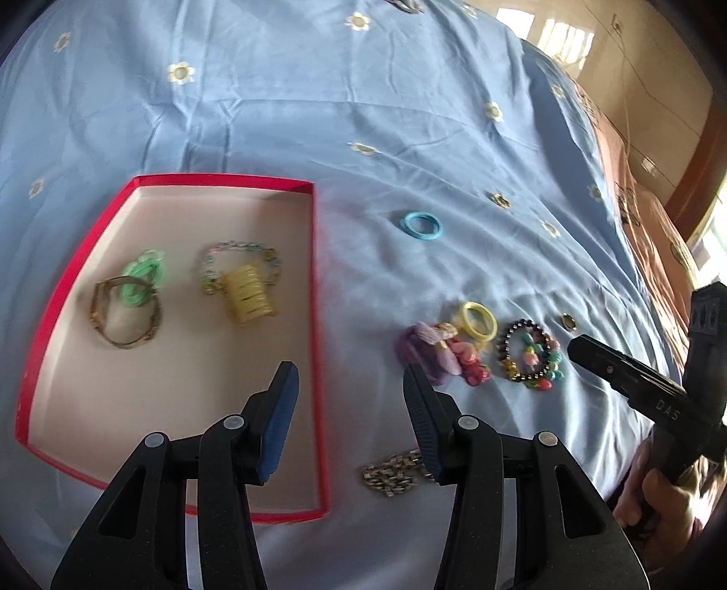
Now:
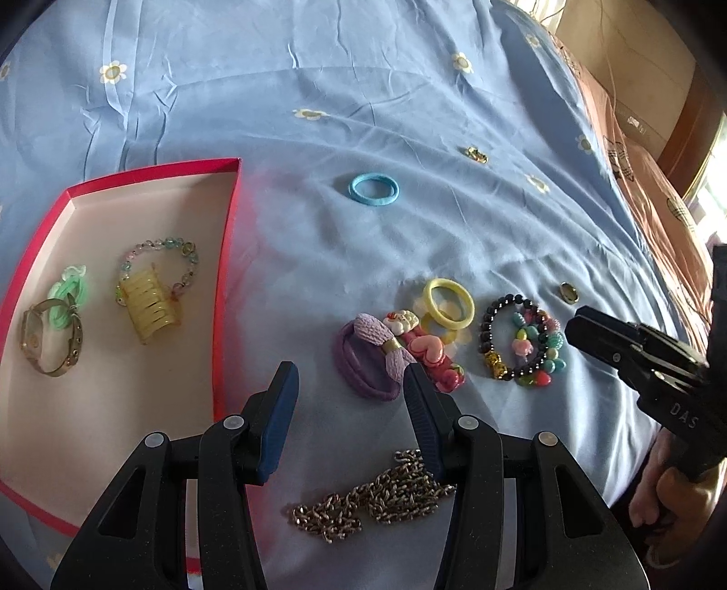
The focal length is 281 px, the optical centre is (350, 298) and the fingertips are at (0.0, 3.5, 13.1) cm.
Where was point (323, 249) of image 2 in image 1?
[385, 269]
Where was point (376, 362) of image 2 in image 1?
[427, 358]
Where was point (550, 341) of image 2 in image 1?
[552, 357]
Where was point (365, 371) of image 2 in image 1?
[422, 363]
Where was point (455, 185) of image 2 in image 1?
[484, 227]
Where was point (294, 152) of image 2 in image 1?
[357, 184]
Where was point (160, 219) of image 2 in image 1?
[237, 223]
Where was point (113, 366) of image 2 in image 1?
[201, 344]
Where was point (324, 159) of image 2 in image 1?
[382, 194]
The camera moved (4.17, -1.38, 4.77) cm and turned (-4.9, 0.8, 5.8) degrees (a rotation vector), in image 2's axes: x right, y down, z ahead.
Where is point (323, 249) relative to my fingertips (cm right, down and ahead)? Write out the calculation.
Match in image 1: (385, 269)
Lens distortion: small
Corrected for the turn = (385, 269) rotated by (4.9, -0.8, -5.8) degrees = (377, 241)
Disparity in x = 377 - 323 = 54 px
Pixels from centre = 377 - 350 = 27 px
Depth = (focal length × move right - pixels from centre × move ahead) / disparity = (281 × 4.17 - 27 × 4.77) / 54 = (1171.77 - 128.79) / 54 = 1042.98 / 54 = 19.3 cm
Right of the camera = (x - centre x) × depth / focal length = (323 - 350) × 19.3 / 281 = -1.9 cm
Down from the camera = (y - centre y) × depth / focal length = (249 - 298) × 19.3 / 281 = -3.4 cm
Offset = (right, down, depth) - fingertips = (-1.9, -3.4, 19.3) - (0.0, 3.5, 13.1) = (-1.9, -6.9, 6.2) cm
Between the fingers? no
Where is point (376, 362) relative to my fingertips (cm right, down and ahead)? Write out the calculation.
Match in image 1: (427, 358)
Lens distortion: too large to triangulate
Depth by eye ≈ 14.0 cm
Right of the camera = (x - centre x) × depth / focal length = (376 - 350) × 14.0 / 281 = 1.3 cm
Down from the camera = (y - centre y) × depth / focal length = (362 - 298) × 14.0 / 281 = 3.2 cm
Offset = (right, down, depth) - fingertips = (1.3, 3.2, 14.0) - (0.0, 3.5, 13.1) = (1.3, -0.3, 0.9) cm
Between the fingers? maybe
